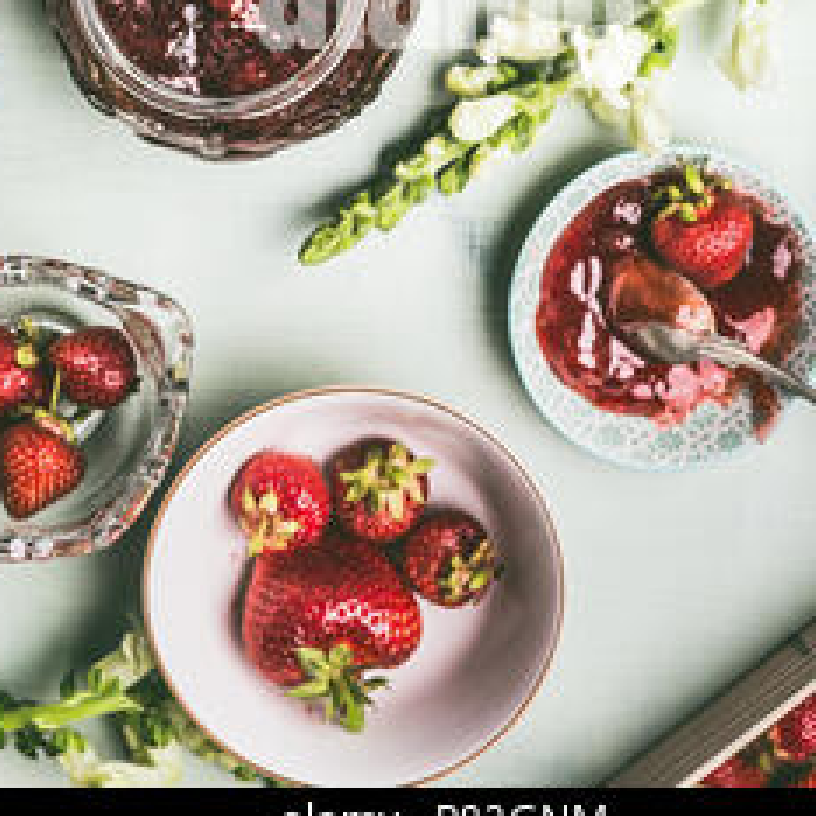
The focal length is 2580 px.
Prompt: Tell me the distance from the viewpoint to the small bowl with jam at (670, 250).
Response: Relative to the camera, the small bowl with jam at (670, 250) sits at a depth of 770 millimetres.

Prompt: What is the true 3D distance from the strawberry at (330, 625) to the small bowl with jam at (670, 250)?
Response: As the crow flies, the strawberry at (330, 625) to the small bowl with jam at (670, 250) is 149 millimetres.

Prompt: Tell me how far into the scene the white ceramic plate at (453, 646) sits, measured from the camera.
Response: From the viewpoint of this photo, the white ceramic plate at (453, 646) is 788 millimetres away.

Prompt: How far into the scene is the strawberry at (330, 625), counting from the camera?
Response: The picture puts the strawberry at (330, 625) at a depth of 760 millimetres.

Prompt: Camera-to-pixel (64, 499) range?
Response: The scene depth at pixel (64, 499) is 763 millimetres.

